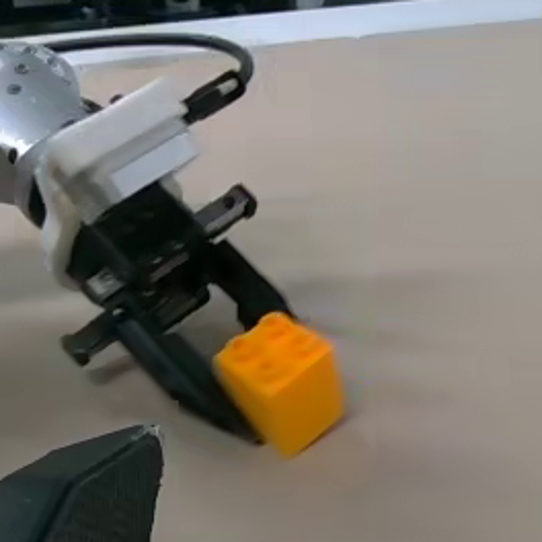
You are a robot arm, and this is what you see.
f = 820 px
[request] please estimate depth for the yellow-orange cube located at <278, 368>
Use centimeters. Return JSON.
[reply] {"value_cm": 28.9}
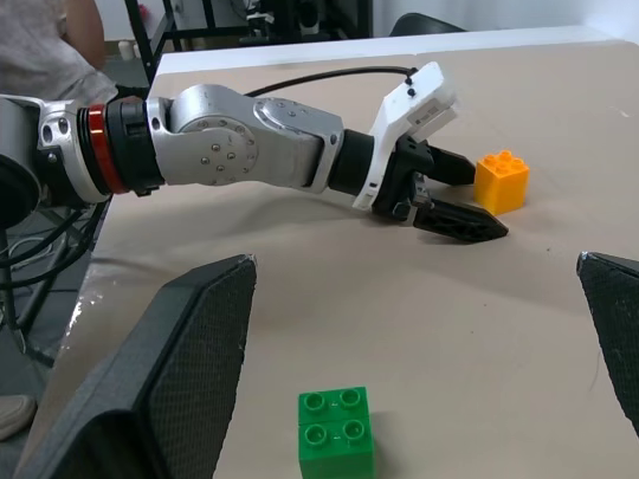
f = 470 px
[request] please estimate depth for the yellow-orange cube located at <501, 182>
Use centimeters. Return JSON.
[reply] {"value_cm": 36.5}
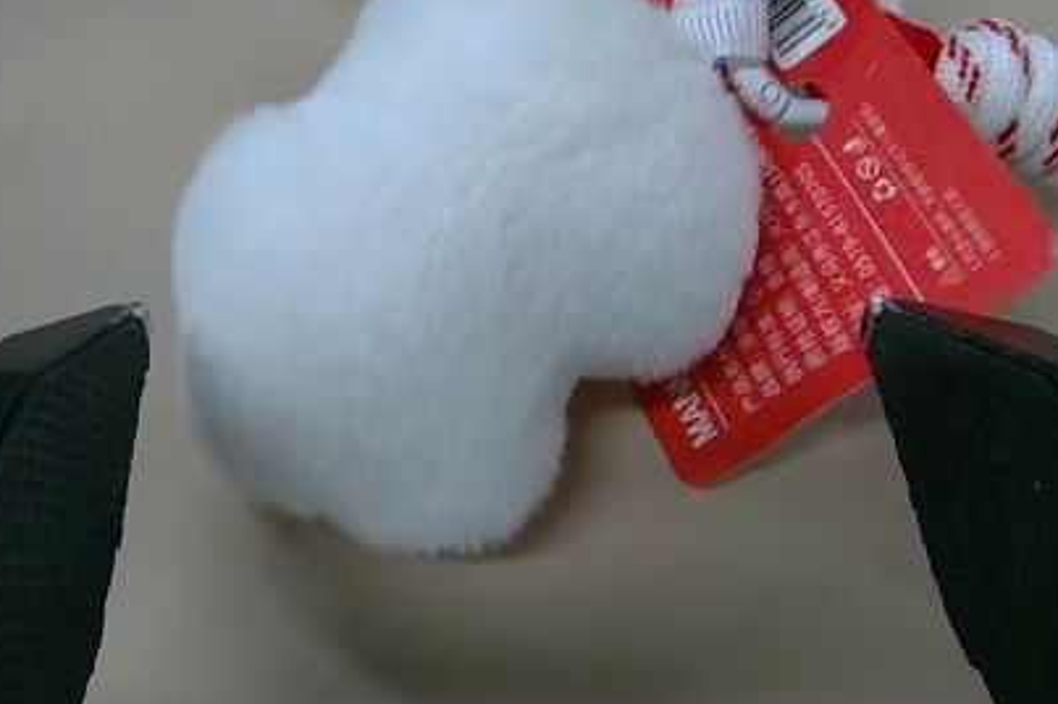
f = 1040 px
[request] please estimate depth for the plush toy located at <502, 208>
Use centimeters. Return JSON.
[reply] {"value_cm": 10.5}
